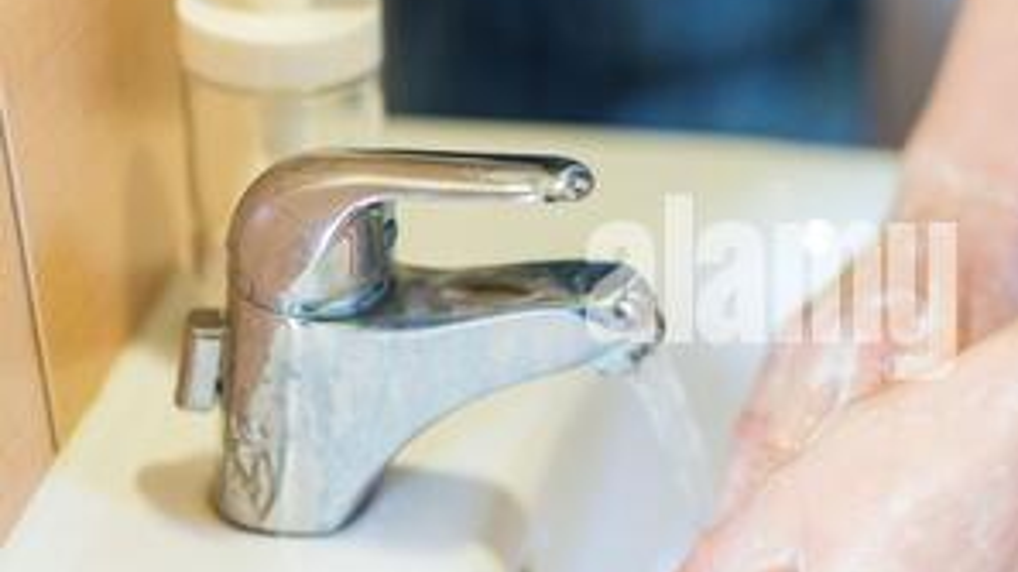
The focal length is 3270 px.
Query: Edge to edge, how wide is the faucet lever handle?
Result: ~0.043 m.
